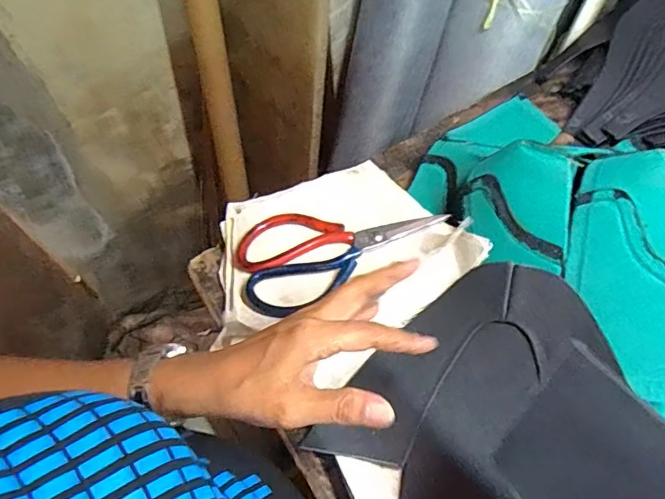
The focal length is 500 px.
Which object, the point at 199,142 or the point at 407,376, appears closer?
the point at 407,376

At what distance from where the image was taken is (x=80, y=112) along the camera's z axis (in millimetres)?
856

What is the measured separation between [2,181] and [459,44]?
79.1 centimetres

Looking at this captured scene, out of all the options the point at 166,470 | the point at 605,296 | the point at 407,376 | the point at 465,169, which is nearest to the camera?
the point at 166,470

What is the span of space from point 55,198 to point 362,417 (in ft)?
2.91

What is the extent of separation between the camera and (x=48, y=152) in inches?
34.61

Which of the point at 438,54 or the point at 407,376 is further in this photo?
the point at 438,54

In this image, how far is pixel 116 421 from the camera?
24.3 cm

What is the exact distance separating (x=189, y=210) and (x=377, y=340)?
941 mm

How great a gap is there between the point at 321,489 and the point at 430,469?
84 mm

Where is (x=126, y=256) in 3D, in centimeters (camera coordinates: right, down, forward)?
(-48.6, 1.8, 117.4)

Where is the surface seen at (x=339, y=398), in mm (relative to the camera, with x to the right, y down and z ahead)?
(4, 85, 284)

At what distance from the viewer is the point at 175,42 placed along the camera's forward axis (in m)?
0.86

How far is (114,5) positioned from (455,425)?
2.592ft

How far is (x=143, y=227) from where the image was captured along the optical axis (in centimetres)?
113.4

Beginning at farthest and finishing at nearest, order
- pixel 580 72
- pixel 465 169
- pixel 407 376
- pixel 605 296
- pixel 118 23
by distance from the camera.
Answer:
pixel 118 23 → pixel 580 72 → pixel 465 169 → pixel 407 376 → pixel 605 296

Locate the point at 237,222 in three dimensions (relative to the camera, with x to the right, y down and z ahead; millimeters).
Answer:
(-90, -26, 473)

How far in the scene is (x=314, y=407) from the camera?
283 millimetres

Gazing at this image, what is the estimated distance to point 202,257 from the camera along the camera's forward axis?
1.569 feet

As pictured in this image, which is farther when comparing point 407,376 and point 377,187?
point 377,187

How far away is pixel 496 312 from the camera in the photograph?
37.4 cm

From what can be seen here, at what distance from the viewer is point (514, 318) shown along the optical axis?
1.205ft

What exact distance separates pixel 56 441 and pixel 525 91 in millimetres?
578
